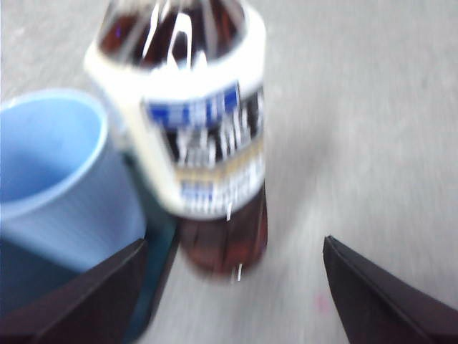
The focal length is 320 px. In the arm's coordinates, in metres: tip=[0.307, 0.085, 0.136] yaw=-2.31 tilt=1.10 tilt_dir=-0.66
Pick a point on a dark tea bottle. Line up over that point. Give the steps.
Dark tea bottle: pixel (189, 137)
Where the gripper would land: (259, 332)
Offset right in the picture ≈ -0.010 m
Offset up in the picture ≈ 0.020 m
Picture right, in the arm's axes = (cos(yaw), sin(yaw)) = (cos(-2.31), sin(-2.31)) = (-0.674, -0.739)
Picture up, in the arm's axes = (-sin(yaw), cos(yaw)) = (0.739, -0.674)
Move = offset right · picture right + offset up · picture up = -0.010 · (-0.674, -0.739) + 0.020 · (0.739, -0.674) = (0.022, -0.006) m
Target = tip + move = (0.307, 0.085) + (0.022, -0.006) = (0.329, 0.079) m
Distance to move = √(0.022² + (-0.006)²) = 0.023 m
Already lined up (within 0.02 m)? 0.023 ≥ 0.02, so no
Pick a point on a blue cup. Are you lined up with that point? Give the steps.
Blue cup: pixel (54, 180)
Where the gripper would land: (259, 332)
Offset right in the picture ≈ -0.133 m
Offset up in the picture ≈ 0.083 m
Picture right, in the arm's axes = (cos(yaw), sin(yaw)) = (cos(-2.31), sin(-2.31)) = (-0.674, -0.739)
Picture up, in the arm's axes = (-sin(yaw), cos(yaw)) = (0.739, -0.674)
Move = offset right · picture right + offset up · picture up = -0.133 · (-0.674, -0.739) + 0.083 · (0.739, -0.674) = (0.151, 0.042) m
Target = tip + move = (0.307, 0.085) + (0.151, 0.042) = (0.458, 0.127) m
Distance to move = √(0.151² + 0.042²) = 0.157 m
Lined up (within 0.02 m)? 0.157 ≥ 0.02, so no
